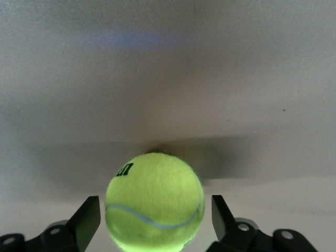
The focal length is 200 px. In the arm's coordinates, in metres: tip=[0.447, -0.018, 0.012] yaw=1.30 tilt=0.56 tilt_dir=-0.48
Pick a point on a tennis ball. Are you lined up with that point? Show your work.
Tennis ball: at (154, 202)
Where the gripper would land: (158, 182)
Gap right in the picture: about 0.006 m
Gap up in the picture: about 0.045 m (as if seen from straight overhead; perspective puts the point's pixel below the landing spot)
Picture right, in the arm's axes = (cos(yaw), sin(yaw)) = (cos(1.30), sin(1.30)) = (0.267, 0.964)
Picture up, in the arm's axes = (-sin(yaw), cos(yaw)) = (-0.964, 0.267)
Move = gap right * picture right + gap up * picture up = 0.006 * (0.267, 0.964) + 0.045 * (-0.964, 0.267) = (-0.042, 0.018) m
New position = tip + move = (0.447, -0.018) + (-0.042, 0.018) = (0.405, 0.000) m
Length of the move = sqrt((-0.042)^2 + 0.018^2) = 0.046 m
Lined up (within 0.02 m)? 0.046 >= 0.02, so no
